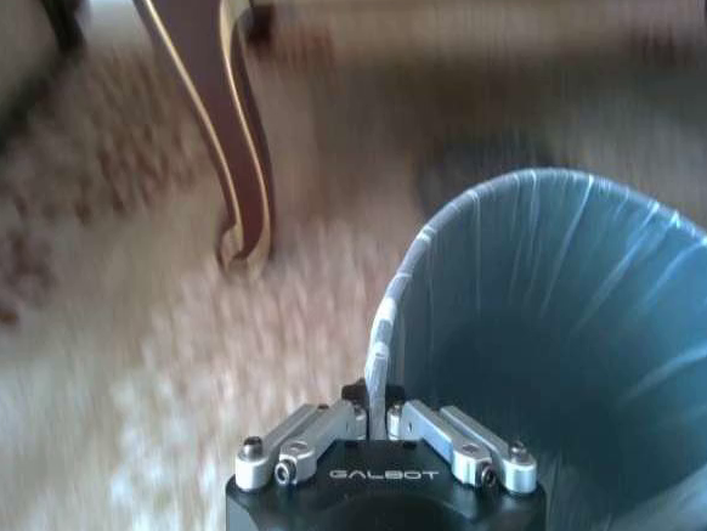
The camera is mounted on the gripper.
the point at (580, 322) depth (mm): 259
true distance the point at (151, 282) to the point at (631, 305) (mm): 603
the point at (255, 280) depth from viewpoint (mm): 606
measured depth of the point at (631, 305) (mm): 243
distance from camera to the point at (419, 86) (mm): 973
